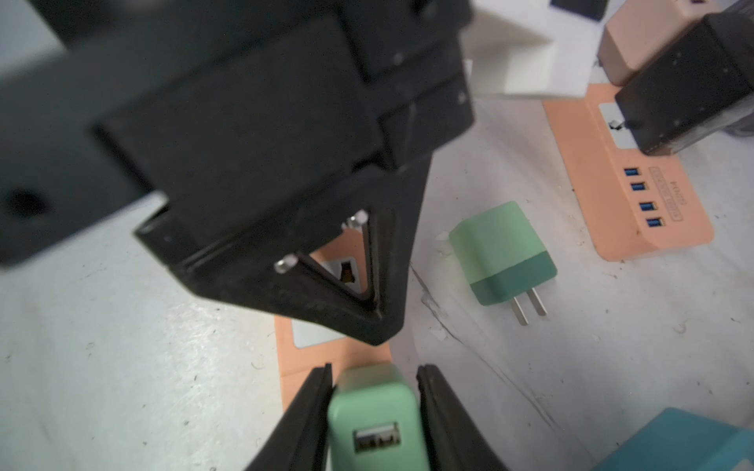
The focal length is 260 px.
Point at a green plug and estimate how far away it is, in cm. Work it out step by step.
Position in the image: (373, 404)
Opposite edges: (326, 417), (420, 417)
Apparent size = 420 − 326 = 94 px
True size ≈ 2.5 cm
Distance = focal length × true size ÷ apparent size = 260 × 2.5 ÷ 94 = 6.9 cm
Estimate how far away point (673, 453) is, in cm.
12.7
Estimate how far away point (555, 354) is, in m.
0.156
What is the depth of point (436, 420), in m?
0.072
